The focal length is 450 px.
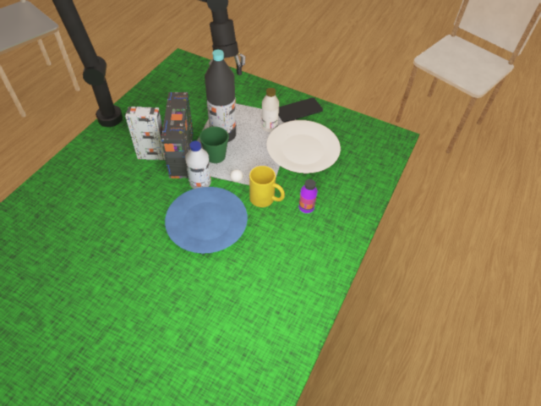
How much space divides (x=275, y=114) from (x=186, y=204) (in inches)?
16.76

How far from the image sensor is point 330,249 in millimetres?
1258

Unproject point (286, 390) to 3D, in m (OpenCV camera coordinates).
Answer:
(0.035, 0.423, 1.025)

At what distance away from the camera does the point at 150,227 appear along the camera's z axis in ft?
4.205

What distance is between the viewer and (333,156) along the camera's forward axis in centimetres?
145.5

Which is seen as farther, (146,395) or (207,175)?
(207,175)

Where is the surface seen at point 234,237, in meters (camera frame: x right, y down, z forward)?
(-0.099, 0.095, 1.256)

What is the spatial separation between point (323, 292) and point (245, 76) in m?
0.921

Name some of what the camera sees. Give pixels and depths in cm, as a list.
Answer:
- bottle (308, 196): 127.3 cm
- plate (205, 220): 129.9 cm
- cup (213, 139): 144.6 cm
- box (145, 132): 134.8 cm

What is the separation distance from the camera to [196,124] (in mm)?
1547

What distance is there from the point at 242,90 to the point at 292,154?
14.37 inches

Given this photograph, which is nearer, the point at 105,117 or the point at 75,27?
the point at 75,27

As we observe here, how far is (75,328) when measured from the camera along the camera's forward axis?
3.595 feet

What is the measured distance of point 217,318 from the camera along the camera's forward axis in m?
1.124

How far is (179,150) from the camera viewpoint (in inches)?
51.20

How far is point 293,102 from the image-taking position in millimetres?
1621

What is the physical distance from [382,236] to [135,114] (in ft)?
5.033

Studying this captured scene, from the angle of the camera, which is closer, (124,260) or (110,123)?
(124,260)
